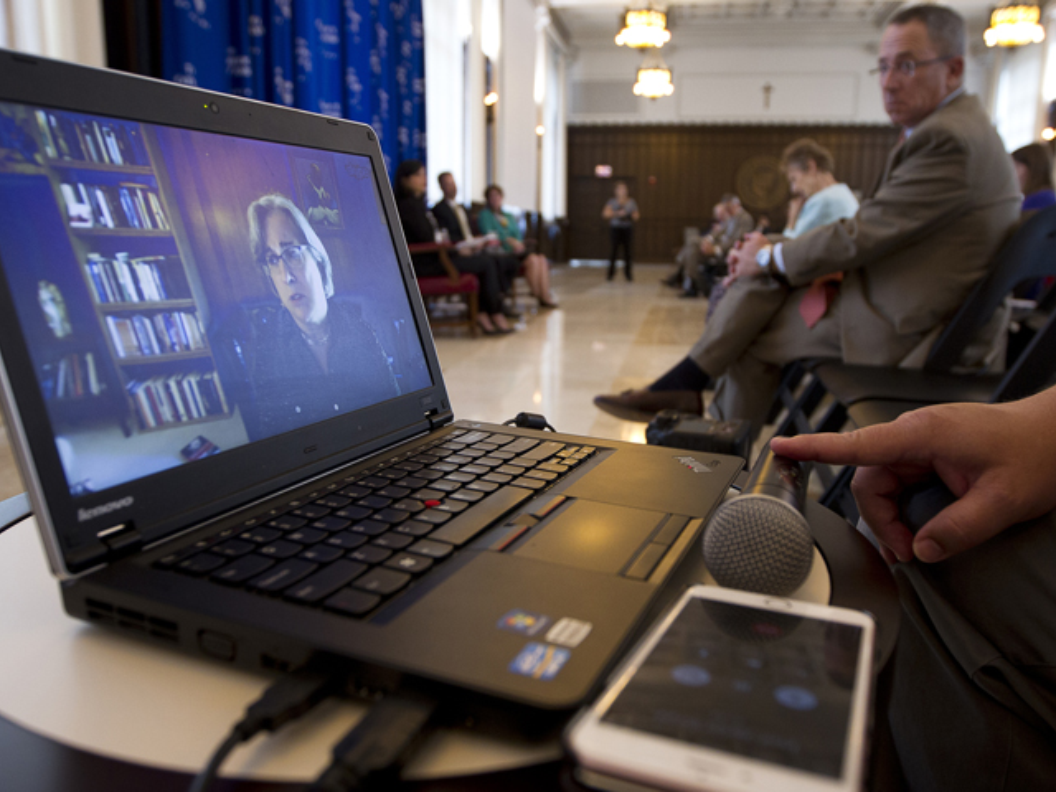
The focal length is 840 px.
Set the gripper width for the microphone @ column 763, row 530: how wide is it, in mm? I'd estimate 56 millimetres.
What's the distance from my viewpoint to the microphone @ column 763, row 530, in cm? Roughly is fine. 44 centimetres or so.
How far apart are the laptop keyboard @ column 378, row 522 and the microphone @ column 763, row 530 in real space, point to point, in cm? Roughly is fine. Somewhere around 21 centimetres.
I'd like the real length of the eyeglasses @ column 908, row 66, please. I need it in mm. Maybe 154 millimetres.
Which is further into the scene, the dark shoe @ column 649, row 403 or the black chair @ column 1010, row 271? Farther: the dark shoe
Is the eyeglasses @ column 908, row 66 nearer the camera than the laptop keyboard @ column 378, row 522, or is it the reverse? The laptop keyboard is the nearer one.
